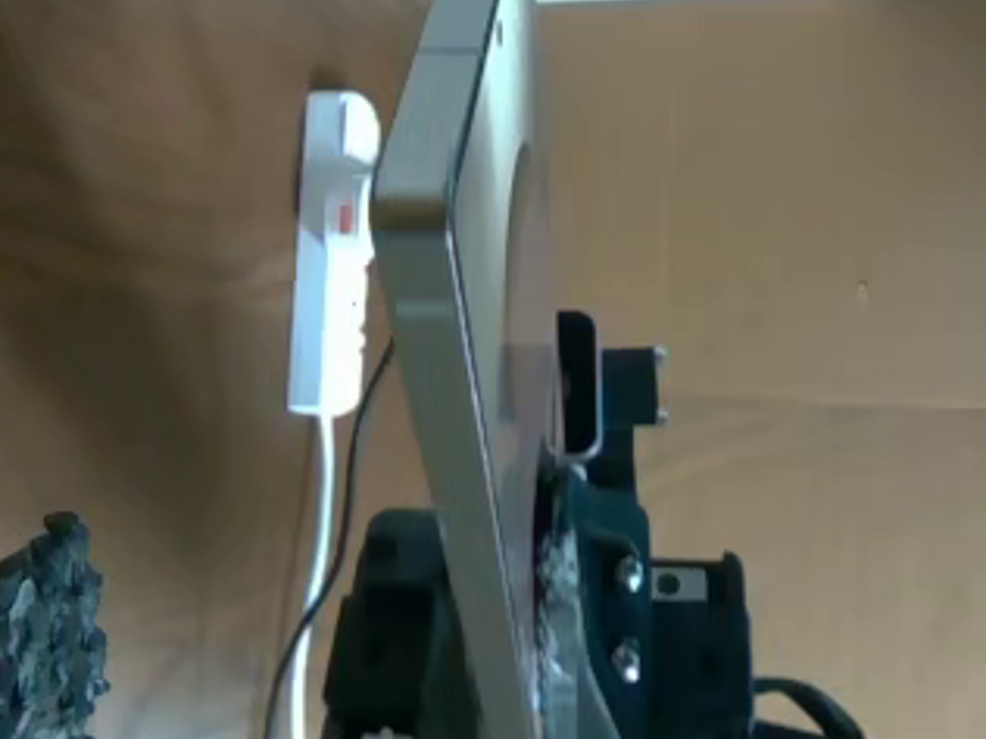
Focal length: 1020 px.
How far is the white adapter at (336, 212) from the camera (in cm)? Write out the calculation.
Actual size ≈ 20.8 cm
Edge pixels: (324, 416), (344, 93)
Size in pixels = √((344 − 324)² + (416 − 93)²) = 324 px
Distance = focal length × actual size ÷ size in pixels = 1020 × 20.8 ÷ 324 = 65.5 cm
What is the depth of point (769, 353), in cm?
98.6
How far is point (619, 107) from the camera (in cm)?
106.0
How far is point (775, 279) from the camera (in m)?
0.994
